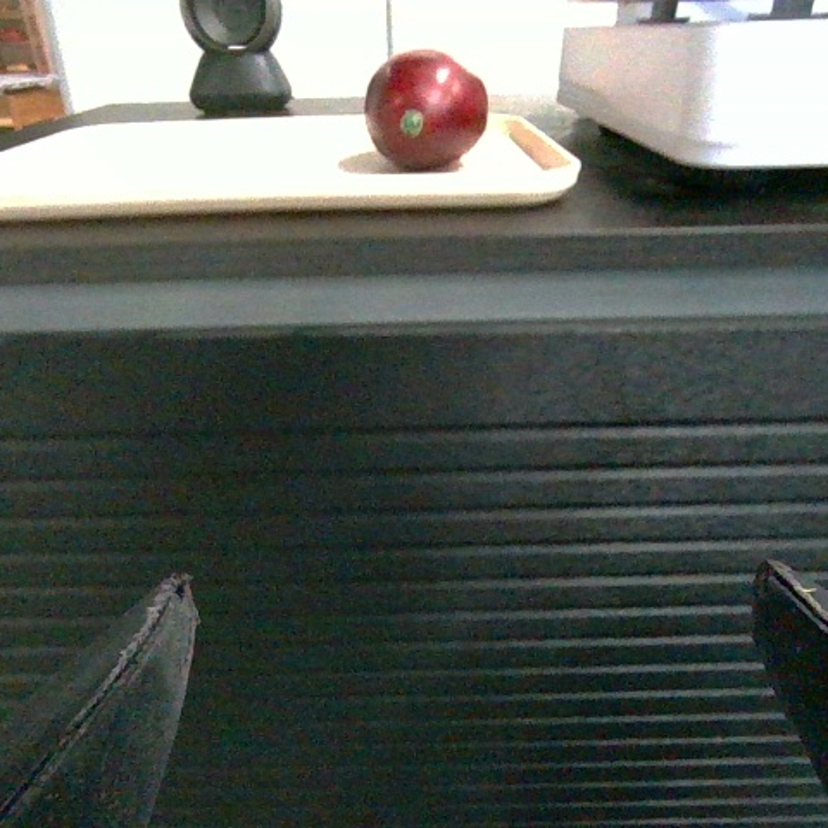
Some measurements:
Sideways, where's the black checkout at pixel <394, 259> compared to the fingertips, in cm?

Left by 1.2 centimeters.

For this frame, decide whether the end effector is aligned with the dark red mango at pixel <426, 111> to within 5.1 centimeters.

Yes.

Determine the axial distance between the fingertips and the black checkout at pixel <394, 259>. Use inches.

About 7.9 inches.

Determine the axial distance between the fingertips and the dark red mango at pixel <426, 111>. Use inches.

About 11.6 inches.

